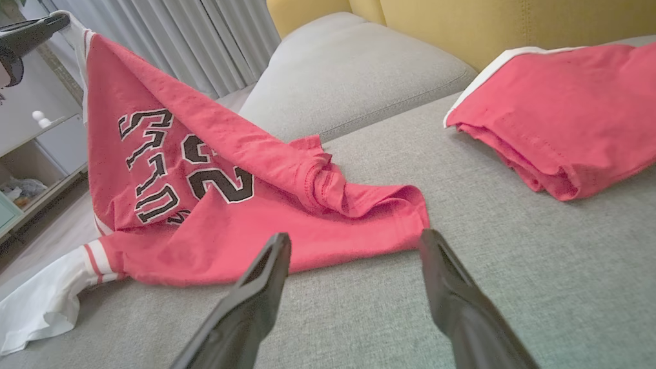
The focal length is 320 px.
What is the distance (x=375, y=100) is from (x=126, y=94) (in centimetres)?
36.9

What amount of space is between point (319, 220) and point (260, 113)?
0.53m

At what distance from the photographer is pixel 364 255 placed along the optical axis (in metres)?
0.19

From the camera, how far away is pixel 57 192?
242.6 cm

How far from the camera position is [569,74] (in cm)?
22.2

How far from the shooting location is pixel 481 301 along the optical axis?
0.237ft

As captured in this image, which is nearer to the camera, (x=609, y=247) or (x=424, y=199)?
(x=609, y=247)

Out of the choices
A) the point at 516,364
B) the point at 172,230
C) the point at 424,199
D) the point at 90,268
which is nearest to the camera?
the point at 516,364

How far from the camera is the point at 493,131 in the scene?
0.21 m

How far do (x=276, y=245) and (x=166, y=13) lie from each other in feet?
12.57

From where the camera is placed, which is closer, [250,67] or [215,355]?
[215,355]

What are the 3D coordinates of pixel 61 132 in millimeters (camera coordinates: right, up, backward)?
(-1898, 369, -2393)

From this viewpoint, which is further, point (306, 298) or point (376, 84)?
point (376, 84)

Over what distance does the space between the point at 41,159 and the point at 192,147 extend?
263.0 centimetres

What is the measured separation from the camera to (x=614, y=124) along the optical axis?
17.5 cm

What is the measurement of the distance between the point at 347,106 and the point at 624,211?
1.550 ft

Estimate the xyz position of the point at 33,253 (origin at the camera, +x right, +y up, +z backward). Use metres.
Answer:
(-1.620, -0.379, -1.779)

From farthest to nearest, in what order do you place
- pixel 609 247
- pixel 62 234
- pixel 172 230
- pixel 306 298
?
pixel 62 234
pixel 172 230
pixel 306 298
pixel 609 247

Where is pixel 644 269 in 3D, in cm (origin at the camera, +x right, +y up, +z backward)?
(14.5, -3.8, -12.9)

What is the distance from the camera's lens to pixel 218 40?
336.1 cm

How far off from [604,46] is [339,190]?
0.24m

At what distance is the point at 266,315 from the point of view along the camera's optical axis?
0.08 metres

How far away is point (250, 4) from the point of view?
3.24 m
